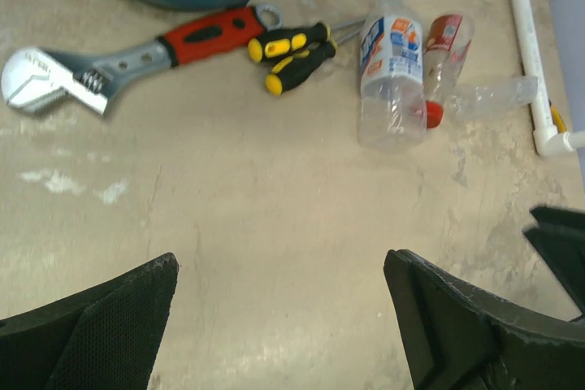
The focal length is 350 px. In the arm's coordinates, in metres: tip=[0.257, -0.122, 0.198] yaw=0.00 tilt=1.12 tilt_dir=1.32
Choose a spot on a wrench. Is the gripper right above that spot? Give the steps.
Wrench: pixel (46, 75)
Where the gripper would land: (199, 264)
Error right in the picture ≈ -0.126 m
Error up in the picture ≈ 0.134 m
Picture right, in the arm's axes = (cos(yaw), sin(yaw)) = (cos(0.00), sin(0.00)) = (1.000, 0.000)
Picture up, in the arm's axes = (-sin(yaw), cos(yaw)) = (0.000, 1.000)
Move = error right × picture right + error up × picture up = -0.126 × (1.000, 0.000) + 0.134 × (0.000, 1.000) = (-0.126, 0.134) m
Goal = tip + move = (0.257, -0.122) + (-0.126, 0.134) = (0.131, 0.012) m
Length of the move = √((-0.126)² + 0.134²) = 0.184 m
Lined up (within 0.02 m)? 0.184 ≥ 0.02, so no
